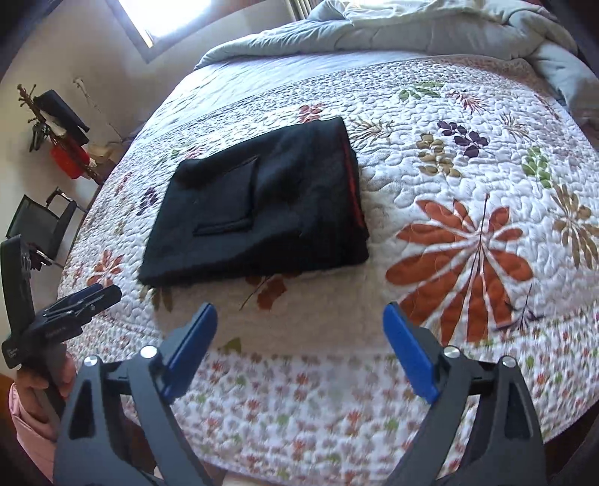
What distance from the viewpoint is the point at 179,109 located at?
76.2 cm

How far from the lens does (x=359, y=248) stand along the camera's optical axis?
20.2 centimetres

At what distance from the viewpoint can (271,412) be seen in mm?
176

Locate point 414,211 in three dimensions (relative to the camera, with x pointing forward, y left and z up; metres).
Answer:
(0.220, -0.120, 0.036)

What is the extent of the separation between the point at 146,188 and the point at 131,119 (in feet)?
7.405

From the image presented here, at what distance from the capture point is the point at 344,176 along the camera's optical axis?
0.624 ft

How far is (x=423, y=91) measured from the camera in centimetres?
32.5

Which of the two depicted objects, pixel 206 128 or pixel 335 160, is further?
pixel 206 128

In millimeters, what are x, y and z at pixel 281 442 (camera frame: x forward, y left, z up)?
(157, 19, -185)

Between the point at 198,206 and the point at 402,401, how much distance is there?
1.032 ft

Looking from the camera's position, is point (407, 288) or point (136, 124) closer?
point (407, 288)

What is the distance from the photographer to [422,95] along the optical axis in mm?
318

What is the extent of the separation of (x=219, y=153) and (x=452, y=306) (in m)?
0.329

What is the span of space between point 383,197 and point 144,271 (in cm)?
32.0

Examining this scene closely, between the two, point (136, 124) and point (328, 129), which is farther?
point (136, 124)

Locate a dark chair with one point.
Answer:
[41,224]

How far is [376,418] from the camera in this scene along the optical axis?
0.491 feet

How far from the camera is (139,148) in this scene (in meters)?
0.677
